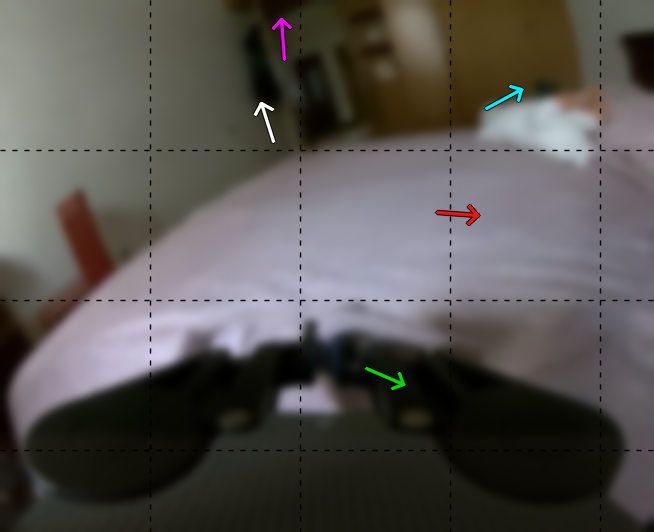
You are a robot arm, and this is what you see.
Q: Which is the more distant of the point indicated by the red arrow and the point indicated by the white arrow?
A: The point indicated by the white arrow
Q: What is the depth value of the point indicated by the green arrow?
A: Around 0.07 m
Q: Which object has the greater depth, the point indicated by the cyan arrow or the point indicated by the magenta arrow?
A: The point indicated by the magenta arrow
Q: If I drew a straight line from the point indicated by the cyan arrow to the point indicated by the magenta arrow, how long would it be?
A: Around 2.94 m
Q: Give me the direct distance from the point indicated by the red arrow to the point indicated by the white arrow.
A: Around 2.95 m
